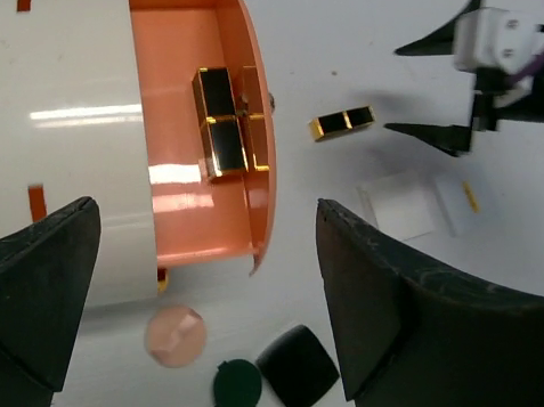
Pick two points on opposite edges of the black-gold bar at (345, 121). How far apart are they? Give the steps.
Actual span ≈ 7.9 cm
Endpoints: (310, 130), (373, 115)
Span in pixels = √((373 − 310)² + (130 − 115)²) = 65 px
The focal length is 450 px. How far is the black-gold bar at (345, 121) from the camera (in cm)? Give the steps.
Distance = focal length × actual span / span in pixels = 450 × 7.9 / 65 = 54.7 cm
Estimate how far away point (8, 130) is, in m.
0.216
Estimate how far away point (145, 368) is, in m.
0.432
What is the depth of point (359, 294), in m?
0.101
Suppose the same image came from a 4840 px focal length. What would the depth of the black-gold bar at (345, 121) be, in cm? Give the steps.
Distance = focal length × actual span / span in pixels = 4840 × 7.9 / 65 = 588.2 cm
